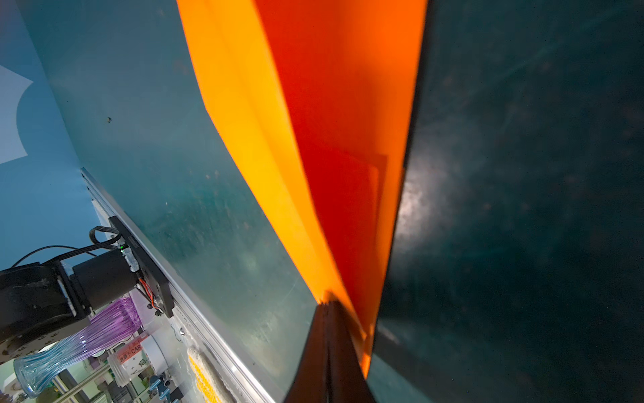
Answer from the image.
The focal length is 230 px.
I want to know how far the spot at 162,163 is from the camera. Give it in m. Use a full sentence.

The estimated depth of the spot at 162,163 from the camera is 0.158 metres.

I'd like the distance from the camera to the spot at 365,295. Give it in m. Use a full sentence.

The picture puts the spot at 365,295 at a depth of 0.077 metres.

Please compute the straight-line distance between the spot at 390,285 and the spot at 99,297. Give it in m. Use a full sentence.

The distance of the spot at 390,285 from the spot at 99,297 is about 0.395 metres.

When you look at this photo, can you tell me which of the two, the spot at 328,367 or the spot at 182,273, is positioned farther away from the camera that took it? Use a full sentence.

Comparing the spot at 328,367 with the spot at 182,273, the object at greater depth is the spot at 182,273.

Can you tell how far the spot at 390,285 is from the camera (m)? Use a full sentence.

The camera sees the spot at 390,285 at a depth of 0.071 metres.

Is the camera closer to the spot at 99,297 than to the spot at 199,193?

no

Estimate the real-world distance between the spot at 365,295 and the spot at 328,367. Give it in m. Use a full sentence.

The direct distance between the spot at 365,295 and the spot at 328,367 works out to 0.023 metres.

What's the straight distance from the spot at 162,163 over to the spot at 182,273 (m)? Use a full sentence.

As the crow flies, the spot at 162,163 to the spot at 182,273 is 0.113 metres.

